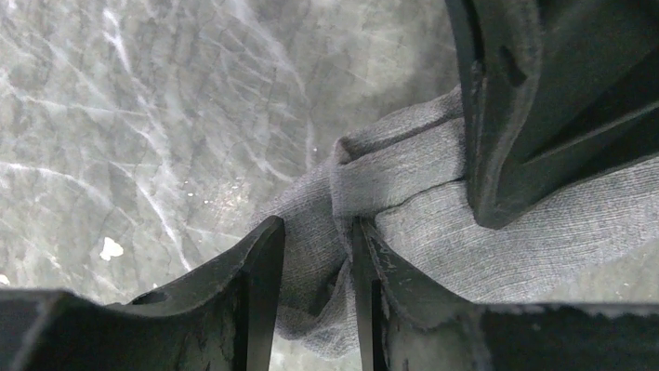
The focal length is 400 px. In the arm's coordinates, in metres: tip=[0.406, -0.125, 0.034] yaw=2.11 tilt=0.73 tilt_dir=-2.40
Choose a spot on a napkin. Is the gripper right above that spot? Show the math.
Napkin: pixel (405, 174)
Going straight down, the gripper lands at: (317, 223)
Gap right in the image ~ 0.032 m
Gap up in the image ~ 0.020 m
Image right, in the arm's axes = (cos(yaw), sin(yaw)) = (cos(2.11), sin(2.11)) = (-0.513, 0.858)
Image up, in the arm's axes = (-sin(yaw), cos(yaw)) = (-0.858, -0.513)
Move = gap right * image right + gap up * image up = 0.032 * (-0.513, 0.858) + 0.020 * (-0.858, -0.513) = (-0.034, 0.017) m
New position = tip + move = (0.406, -0.125) + (-0.034, 0.017) = (0.372, -0.108) m
Distance to move = sqrt((-0.034)**2 + 0.017**2) = 0.038 m
Lined up (within 0.02 m)? 0.038 >= 0.02, so no
